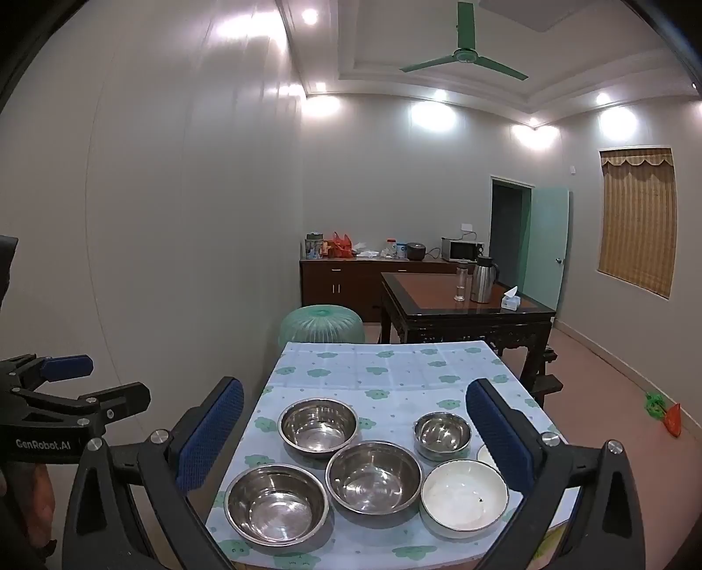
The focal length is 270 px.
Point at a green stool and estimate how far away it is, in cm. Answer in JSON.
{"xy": [315, 323], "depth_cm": 159.9}
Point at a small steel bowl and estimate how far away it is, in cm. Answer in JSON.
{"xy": [315, 426], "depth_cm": 59.5}
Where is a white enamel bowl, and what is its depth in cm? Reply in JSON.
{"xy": [464, 493], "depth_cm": 39.1}
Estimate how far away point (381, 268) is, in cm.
311.1
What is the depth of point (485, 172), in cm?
313.1
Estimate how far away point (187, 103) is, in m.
0.563
